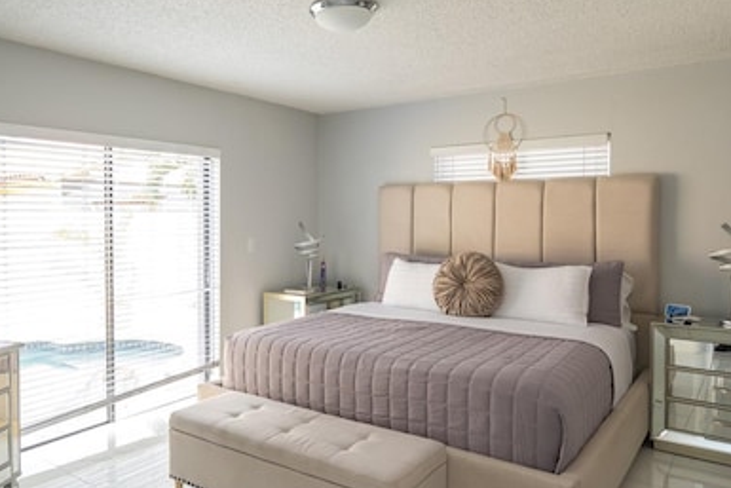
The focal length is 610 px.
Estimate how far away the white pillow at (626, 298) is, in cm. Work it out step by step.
Edge pixels: (627, 272), (629, 330)
True span ≈ 38.1 cm
Apparent span = sqrt((629 - 627)^2 + (330 - 272)^2) = 58 px
Distance = focal length * true span / apparent span = 610 * 38.1 / 58 = 400.7 cm
